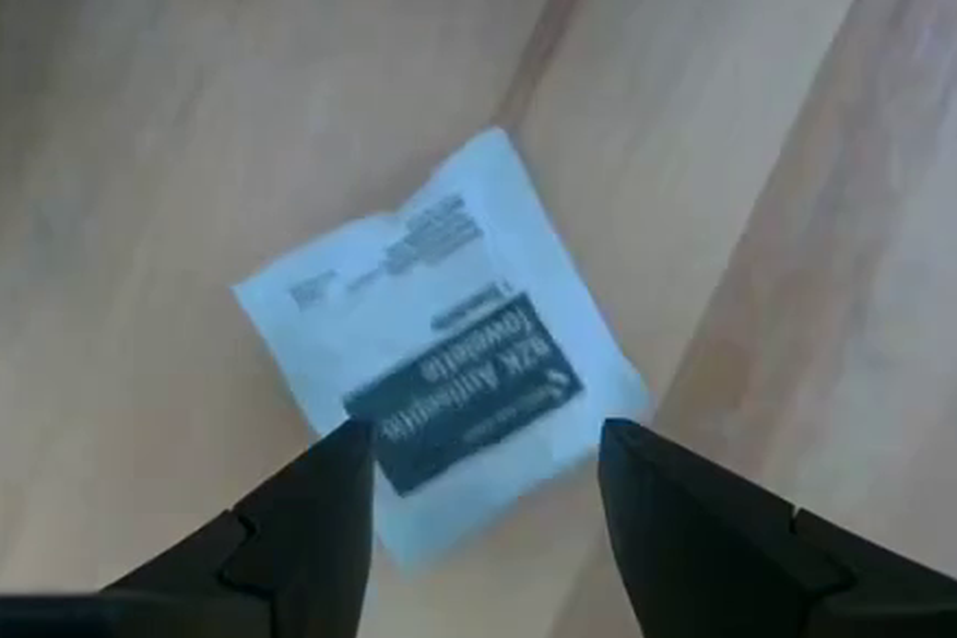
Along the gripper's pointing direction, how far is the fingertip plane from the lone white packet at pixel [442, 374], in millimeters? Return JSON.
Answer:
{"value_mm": 16}
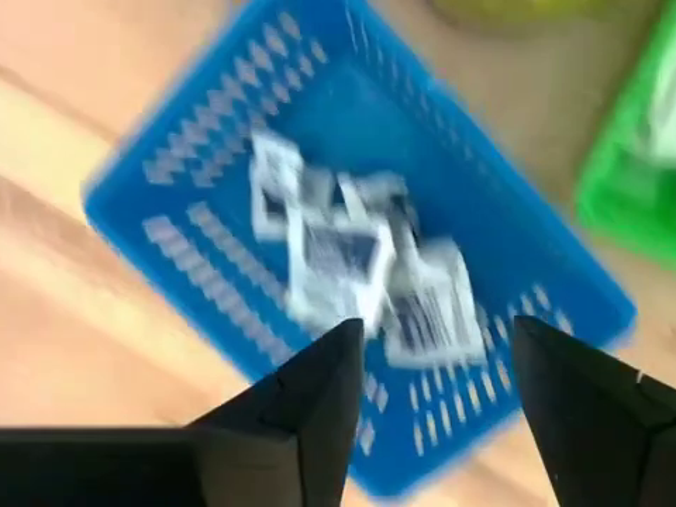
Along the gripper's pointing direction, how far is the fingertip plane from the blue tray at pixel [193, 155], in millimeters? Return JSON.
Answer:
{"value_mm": 71}
